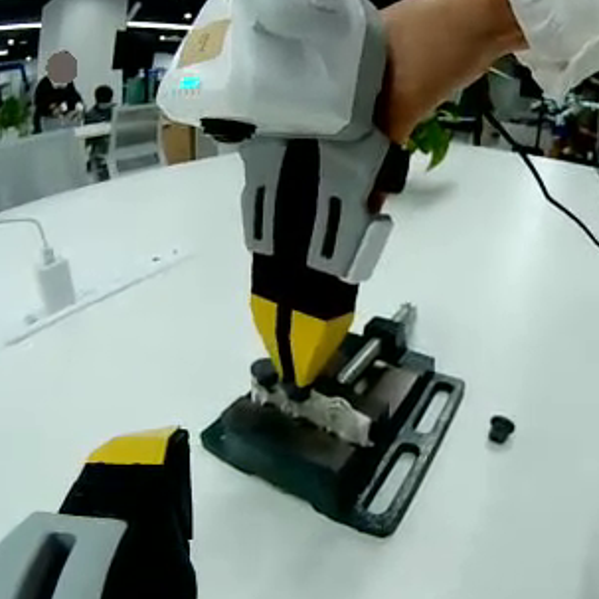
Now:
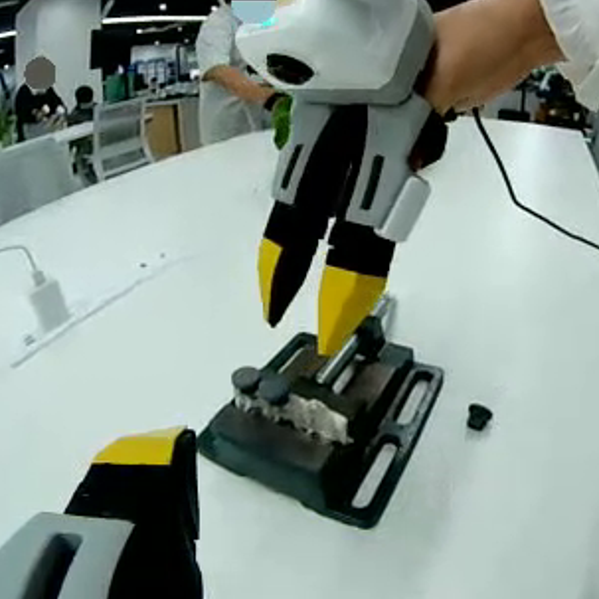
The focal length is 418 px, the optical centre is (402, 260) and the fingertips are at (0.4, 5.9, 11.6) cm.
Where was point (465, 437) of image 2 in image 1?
[486, 449]
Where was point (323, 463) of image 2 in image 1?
[341, 464]
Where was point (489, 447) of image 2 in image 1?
[510, 459]
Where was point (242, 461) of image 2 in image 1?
[251, 459]
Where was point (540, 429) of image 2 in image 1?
[560, 443]
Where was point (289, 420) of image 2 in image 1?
[308, 417]
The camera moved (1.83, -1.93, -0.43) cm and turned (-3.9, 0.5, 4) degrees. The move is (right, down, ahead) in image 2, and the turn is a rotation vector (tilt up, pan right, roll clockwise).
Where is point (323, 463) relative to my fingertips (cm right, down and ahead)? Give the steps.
Match in image 1: (341, 464)
Lens distortion: too large to triangulate
Depth ≈ 21.0 cm
Right of the camera ≈ -4.4 cm
Down from the camera ≈ 11.3 cm
From the fingertips = (right, down, depth) − fingertips = (-4.4, 11.3, 21.0) − (0.4, 5.9, 11.6) = (-4.8, 5.4, 9.4) cm
If I closed now, would that point be between the fingertips? no
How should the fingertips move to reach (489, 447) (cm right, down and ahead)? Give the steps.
Match in image 1: (510, 459)
Lens distortion: too large to triangulate
Depth ≈ 27.4 cm
Right of the camera ≈ 6.2 cm
Down from the camera ≈ 13.4 cm
From the fingertips = (right, down, depth) − fingertips = (6.2, 13.4, 27.4) − (0.4, 5.9, 11.6) = (5.8, 7.5, 15.8) cm
If I closed now, would that point be between the fingertips? no
